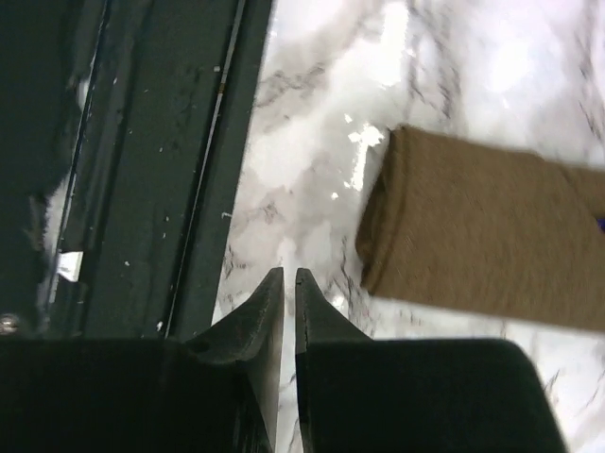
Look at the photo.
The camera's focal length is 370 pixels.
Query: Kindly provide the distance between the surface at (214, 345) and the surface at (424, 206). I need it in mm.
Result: about 122 millimeters
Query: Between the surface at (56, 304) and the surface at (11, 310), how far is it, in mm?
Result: about 21 millimeters
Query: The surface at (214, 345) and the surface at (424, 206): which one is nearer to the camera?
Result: the surface at (214, 345)
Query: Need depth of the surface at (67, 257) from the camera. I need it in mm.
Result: about 189 millimeters
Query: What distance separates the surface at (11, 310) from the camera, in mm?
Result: about 186 millimeters
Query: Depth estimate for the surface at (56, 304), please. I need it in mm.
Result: about 190 millimeters
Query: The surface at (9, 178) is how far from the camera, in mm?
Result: about 182 millimeters
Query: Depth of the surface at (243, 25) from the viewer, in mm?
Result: about 189 millimeters
